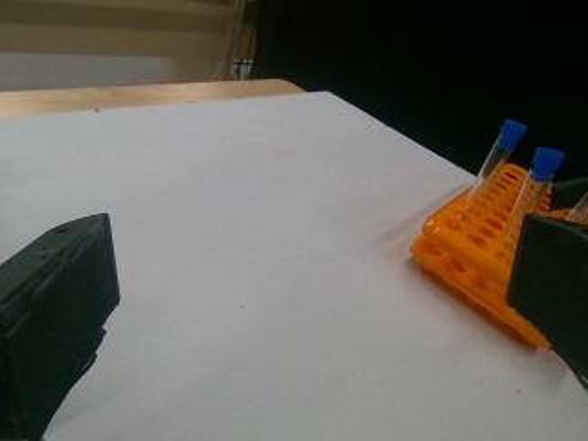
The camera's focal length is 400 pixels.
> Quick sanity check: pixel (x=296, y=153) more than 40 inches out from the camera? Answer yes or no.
no
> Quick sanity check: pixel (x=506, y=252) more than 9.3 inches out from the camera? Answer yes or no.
yes
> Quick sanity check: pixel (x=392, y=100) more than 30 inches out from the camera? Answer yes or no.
yes
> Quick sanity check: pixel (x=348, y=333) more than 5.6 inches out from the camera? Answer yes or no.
yes
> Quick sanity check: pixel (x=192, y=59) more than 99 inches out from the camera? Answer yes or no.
no
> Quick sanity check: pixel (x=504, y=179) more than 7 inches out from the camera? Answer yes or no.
yes
